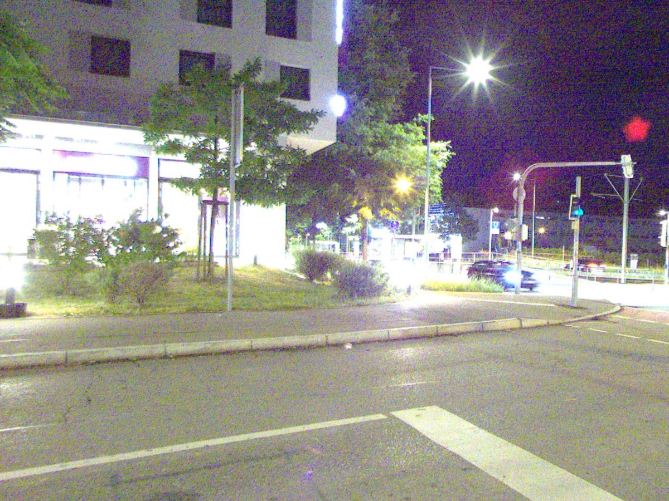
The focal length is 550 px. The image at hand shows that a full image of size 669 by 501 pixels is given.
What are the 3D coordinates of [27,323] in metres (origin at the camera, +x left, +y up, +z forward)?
(4.11, -0.95, 7.96)

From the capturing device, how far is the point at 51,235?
37.4 feet

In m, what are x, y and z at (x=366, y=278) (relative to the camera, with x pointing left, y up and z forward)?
(-0.75, -0.60, 12.45)

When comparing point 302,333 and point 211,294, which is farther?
point 211,294

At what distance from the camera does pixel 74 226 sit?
11.7m

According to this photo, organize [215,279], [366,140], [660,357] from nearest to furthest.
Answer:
[660,357] → [215,279] → [366,140]

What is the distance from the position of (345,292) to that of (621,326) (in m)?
5.72

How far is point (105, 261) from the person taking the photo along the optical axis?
11.6m

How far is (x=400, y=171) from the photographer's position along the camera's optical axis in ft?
96.4

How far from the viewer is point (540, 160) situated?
21.8 metres

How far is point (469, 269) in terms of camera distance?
78.3 feet

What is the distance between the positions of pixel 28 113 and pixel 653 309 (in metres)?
17.7

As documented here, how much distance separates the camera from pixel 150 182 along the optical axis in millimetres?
20304

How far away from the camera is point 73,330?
24.8 ft

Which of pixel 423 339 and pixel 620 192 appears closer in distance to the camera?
pixel 423 339

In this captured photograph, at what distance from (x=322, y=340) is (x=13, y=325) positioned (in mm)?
4055

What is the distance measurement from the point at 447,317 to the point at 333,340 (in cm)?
251

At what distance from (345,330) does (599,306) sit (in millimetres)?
8378

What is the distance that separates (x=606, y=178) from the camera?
1397 inches

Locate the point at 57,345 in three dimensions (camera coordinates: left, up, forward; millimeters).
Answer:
(3187, -1064, 6799)

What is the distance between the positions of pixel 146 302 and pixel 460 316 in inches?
217

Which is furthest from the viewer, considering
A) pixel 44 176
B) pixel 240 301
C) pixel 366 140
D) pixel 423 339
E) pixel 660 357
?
pixel 366 140

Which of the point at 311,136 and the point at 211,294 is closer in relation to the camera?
the point at 211,294
